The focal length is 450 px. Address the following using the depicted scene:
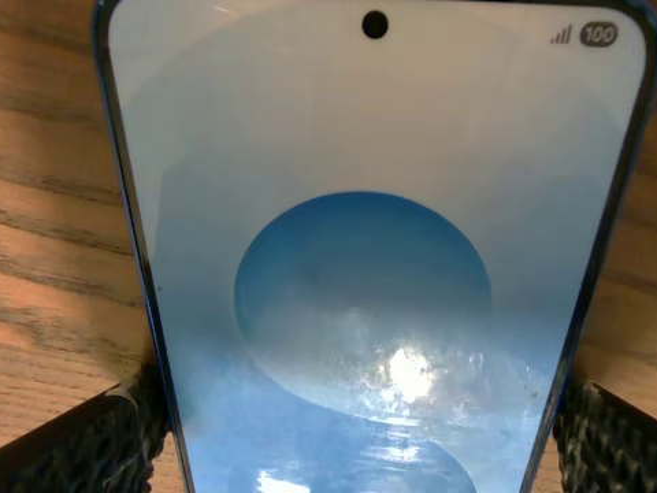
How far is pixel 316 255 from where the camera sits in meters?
0.072

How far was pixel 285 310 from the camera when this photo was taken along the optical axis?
76mm

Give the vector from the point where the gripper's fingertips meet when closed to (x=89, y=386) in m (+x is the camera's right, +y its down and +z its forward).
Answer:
(-0.058, -0.003, 0.005)

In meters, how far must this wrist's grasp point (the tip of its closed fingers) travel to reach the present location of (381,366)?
0.019

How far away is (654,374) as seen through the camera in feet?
0.286

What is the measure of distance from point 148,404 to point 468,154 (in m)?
0.082

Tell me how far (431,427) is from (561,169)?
54mm

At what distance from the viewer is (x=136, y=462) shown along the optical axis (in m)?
0.095

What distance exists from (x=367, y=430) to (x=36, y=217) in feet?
0.239

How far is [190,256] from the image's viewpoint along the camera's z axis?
74 millimetres

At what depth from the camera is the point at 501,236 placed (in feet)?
0.219

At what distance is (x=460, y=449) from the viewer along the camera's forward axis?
8.8 centimetres

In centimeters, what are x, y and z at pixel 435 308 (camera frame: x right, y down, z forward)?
(1.8, 1.0, 7.4)

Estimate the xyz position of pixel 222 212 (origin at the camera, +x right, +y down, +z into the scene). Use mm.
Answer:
(-16, -5, 70)

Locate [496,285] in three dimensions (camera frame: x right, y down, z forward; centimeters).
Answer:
(2.7, 0.6, 7.1)

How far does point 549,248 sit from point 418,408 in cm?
3.9

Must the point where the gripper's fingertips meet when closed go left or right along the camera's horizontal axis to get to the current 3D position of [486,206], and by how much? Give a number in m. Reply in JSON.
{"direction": "right", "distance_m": 0.017}

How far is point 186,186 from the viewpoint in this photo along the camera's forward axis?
0.225 ft

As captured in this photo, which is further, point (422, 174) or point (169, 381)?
point (169, 381)

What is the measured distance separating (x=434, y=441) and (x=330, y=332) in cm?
3.3

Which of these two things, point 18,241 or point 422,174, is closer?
point 422,174

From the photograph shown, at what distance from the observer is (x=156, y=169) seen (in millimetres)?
68

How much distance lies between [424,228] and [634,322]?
0.051 m
